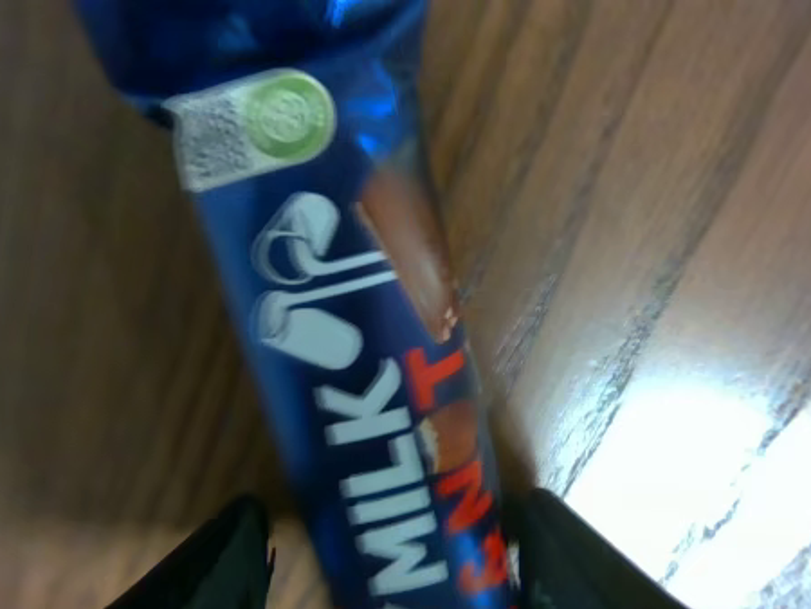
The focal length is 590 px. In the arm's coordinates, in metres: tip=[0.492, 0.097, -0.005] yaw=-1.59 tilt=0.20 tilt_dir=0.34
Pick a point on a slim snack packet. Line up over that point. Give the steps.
Slim snack packet: pixel (273, 78)
Where the gripper would land: (384, 536)
Error right in the picture ≈ -0.011 m
Error up in the picture ≈ 0.067 m
Picture right, in the arm's axes = (cos(yaw), sin(yaw)) = (cos(-1.59), sin(-1.59)) = (-0.019, -1.000)
Picture up, in the arm's axes = (-sin(yaw), cos(yaw)) = (1.000, -0.019)
Move = error right × picture right + error up × picture up = -0.011 × (-0.019, -1.000) + 0.067 × (1.000, -0.019) = (0.067, 0.010) m
New position = tip + move = (0.492, 0.097) + (0.067, 0.010) = (0.559, 0.107) m
Length of the move = √(0.067² + 0.010²) = 0.068 m
Already lined up (within 0.02 m)? 0.068 ≥ 0.02, so no
